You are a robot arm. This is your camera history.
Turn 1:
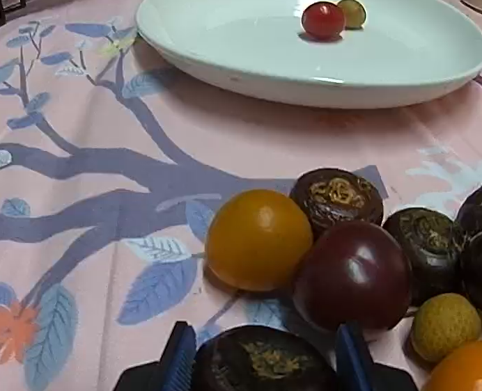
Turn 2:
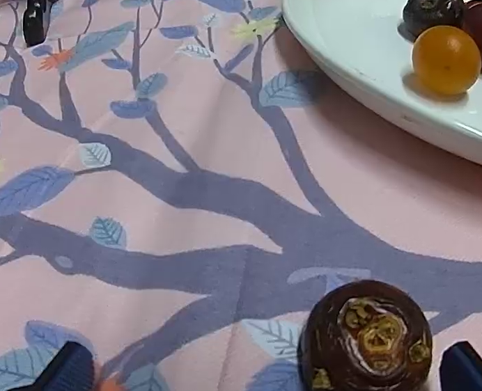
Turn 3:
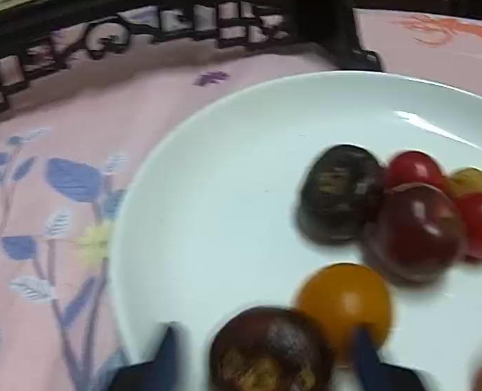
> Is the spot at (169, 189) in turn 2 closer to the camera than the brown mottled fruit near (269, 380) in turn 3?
no
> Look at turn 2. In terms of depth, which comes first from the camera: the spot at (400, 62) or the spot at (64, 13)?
the spot at (400, 62)
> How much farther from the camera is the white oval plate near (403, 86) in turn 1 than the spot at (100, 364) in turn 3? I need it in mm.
44 millimetres
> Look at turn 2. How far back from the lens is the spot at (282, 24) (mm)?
about 259 millimetres
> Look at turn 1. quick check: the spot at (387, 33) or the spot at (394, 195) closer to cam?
the spot at (394, 195)
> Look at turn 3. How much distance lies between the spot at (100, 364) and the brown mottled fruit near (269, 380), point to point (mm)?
about 78 millimetres
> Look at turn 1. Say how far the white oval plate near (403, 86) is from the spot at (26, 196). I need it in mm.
about 195 millimetres
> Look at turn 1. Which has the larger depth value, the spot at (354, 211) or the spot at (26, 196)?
the spot at (26, 196)
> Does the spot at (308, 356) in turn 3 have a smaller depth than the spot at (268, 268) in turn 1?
yes
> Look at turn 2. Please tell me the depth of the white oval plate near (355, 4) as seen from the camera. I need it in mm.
about 268 millimetres
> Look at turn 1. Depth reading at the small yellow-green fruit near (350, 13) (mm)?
about 312 millimetres
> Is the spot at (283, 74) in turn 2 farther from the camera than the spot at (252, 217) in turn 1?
yes
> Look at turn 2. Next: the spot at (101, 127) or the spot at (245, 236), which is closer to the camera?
the spot at (245, 236)
